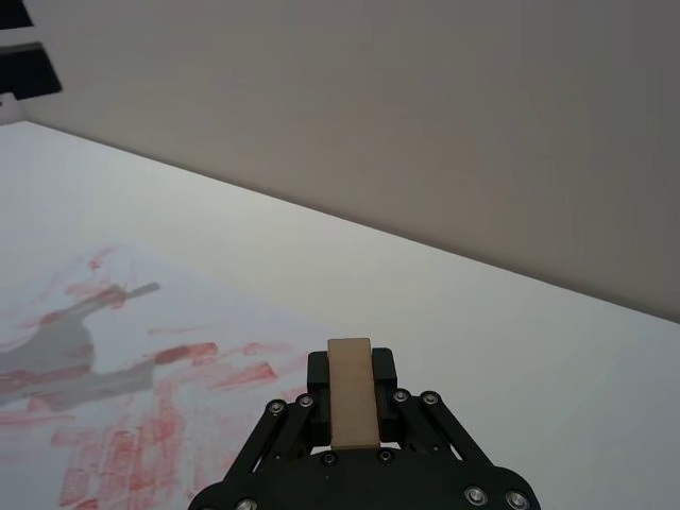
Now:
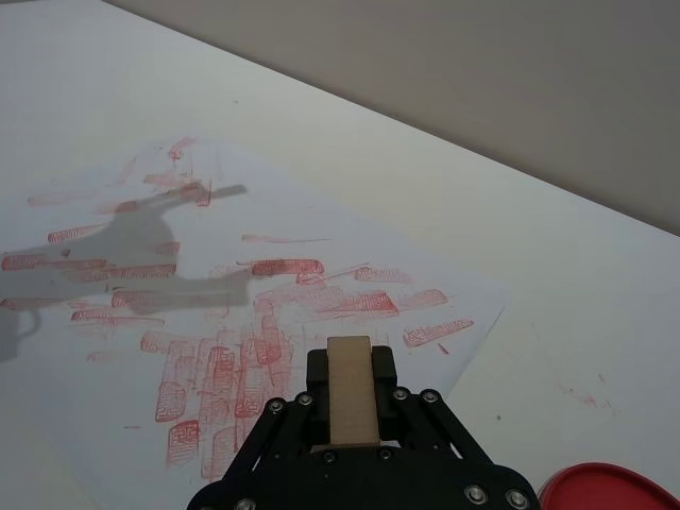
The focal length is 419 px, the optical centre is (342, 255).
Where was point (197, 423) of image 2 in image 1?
[96, 501]
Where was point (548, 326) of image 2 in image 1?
[404, 372]
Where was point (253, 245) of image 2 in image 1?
[158, 337]
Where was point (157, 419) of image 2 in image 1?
[61, 503]
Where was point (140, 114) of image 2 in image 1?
[67, 230]
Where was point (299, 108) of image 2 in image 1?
[210, 206]
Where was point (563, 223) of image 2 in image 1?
[428, 279]
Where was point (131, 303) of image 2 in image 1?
[46, 404]
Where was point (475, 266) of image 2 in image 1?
[348, 328]
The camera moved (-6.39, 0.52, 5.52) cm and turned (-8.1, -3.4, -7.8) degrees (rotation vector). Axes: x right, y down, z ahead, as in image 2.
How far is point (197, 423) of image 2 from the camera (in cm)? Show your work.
In image 1: (96, 501)
Lens distortion: small
Without the rotation = (96, 501) rotated by (8.1, 3.4, 7.8) degrees = (118, 391)
Parallax in x = 118 - 197 = -79 px
Pixels from centre = 118 - 342 = -224 px
Depth = (focal length * move right - pixels from centre * move ahead) / parallax = (419 * (-6.39) - (-224) * 5.52) / (-79) = (-2677.41 - (-1236.48)) / (-79) = -1440.93 / (-79) = 18.2 cm
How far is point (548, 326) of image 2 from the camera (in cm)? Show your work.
In image 1: (404, 372)
Lens distortion: small
Without the rotation = (404, 372) rotated by (8.1, 3.4, 7.8) degrees = (415, 320)
Parallax in x = 415 - 548 = -133 px
Pixels from centre = 415 - 342 = 73 px
Depth = (focal length * move right - pixels from centre * move ahead) / parallax = (419 * (-6.39) - 73 * 5.52) / (-133) = (-2677.41 - 402.96) / (-133) = -3080.37 / (-133) = 23.2 cm
